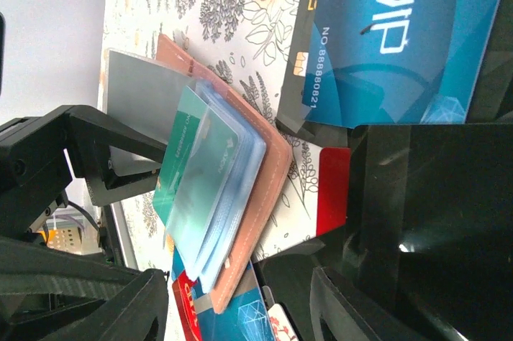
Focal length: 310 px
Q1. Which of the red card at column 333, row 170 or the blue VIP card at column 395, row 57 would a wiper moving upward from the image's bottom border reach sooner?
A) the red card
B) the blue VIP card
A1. A

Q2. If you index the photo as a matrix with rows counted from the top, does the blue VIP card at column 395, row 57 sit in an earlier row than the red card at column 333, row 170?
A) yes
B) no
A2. A

